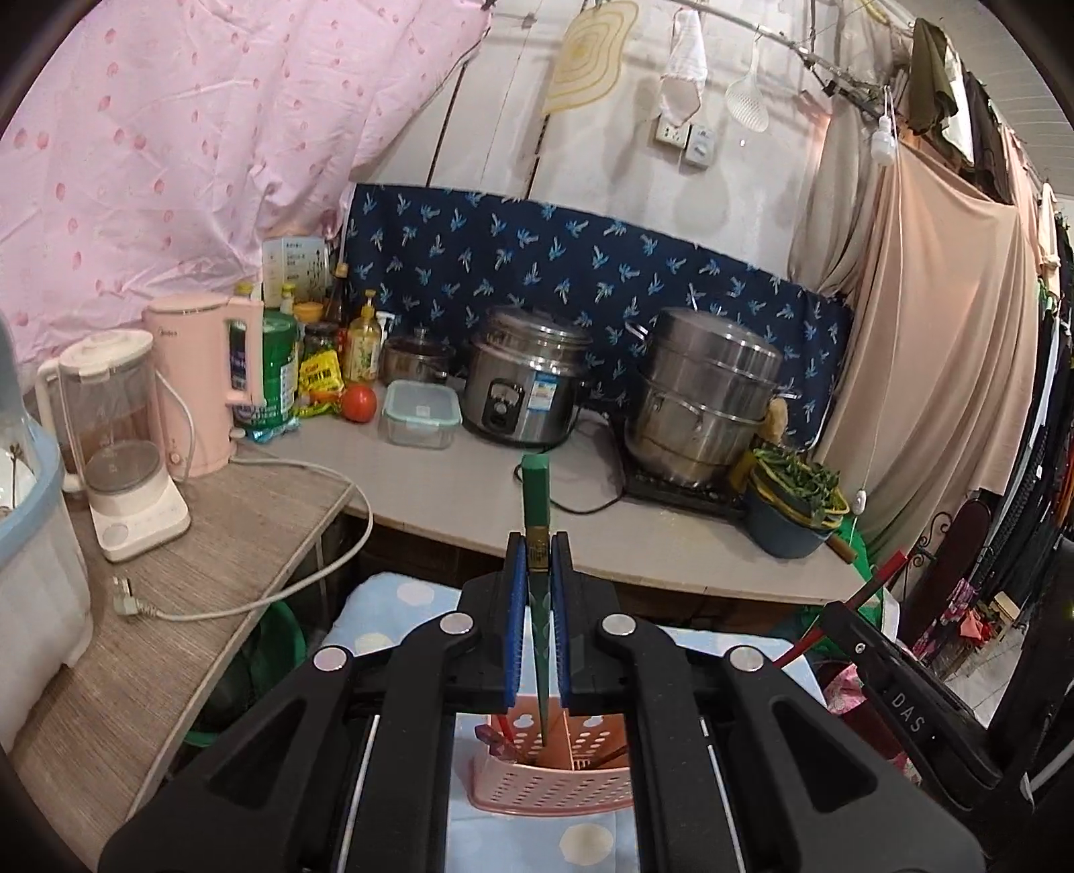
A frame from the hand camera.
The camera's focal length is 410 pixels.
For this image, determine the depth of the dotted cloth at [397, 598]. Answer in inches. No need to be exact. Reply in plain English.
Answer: The camera sees the dotted cloth at [397, 598] at a depth of 19 inches.
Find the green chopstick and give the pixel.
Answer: [535, 501]
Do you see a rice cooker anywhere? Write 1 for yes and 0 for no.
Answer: 1
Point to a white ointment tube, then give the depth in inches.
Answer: I can't tell, because I don't see any white ointment tube.
